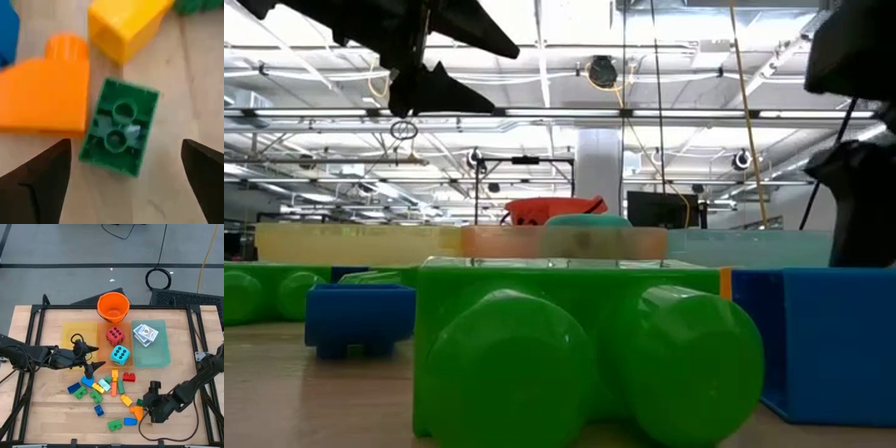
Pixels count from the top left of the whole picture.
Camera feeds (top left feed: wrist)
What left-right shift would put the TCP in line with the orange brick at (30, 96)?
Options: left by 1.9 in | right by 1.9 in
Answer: left by 1.9 in
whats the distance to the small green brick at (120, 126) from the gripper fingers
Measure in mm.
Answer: 13 mm
